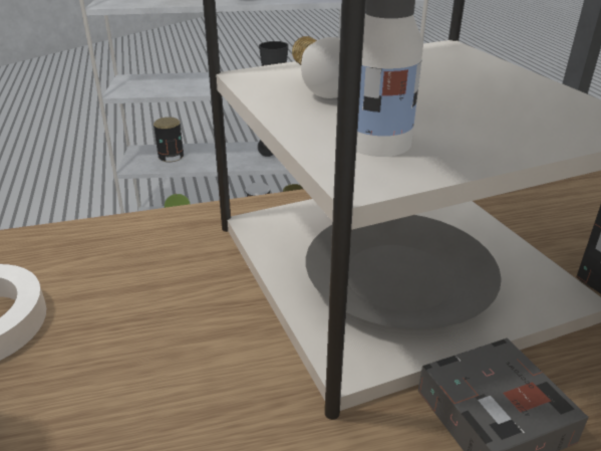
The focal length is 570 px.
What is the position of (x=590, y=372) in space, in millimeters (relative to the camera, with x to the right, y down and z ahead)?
(228, 115, 462)

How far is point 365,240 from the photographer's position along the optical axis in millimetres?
572

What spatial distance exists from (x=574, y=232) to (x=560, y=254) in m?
0.050

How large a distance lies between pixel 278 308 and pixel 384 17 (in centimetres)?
26.2

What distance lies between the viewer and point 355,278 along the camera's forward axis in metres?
0.528

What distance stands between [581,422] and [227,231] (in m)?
0.377

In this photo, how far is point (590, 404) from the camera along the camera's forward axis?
0.436 meters

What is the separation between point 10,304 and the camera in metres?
0.521

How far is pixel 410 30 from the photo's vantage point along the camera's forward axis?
1.146 ft

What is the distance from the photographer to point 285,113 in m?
0.450

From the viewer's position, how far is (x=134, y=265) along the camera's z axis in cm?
57.3

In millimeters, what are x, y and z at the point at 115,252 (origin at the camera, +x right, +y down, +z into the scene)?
(-194, 29, 591)

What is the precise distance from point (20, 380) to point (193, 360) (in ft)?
0.450

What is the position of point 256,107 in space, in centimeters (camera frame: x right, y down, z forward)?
(-3.6, -9.5, 45.9)

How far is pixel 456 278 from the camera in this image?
0.527 meters

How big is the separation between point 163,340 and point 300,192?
28.1 centimetres

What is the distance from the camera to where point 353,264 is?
0.545m

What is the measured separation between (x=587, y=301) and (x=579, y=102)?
0.172 m
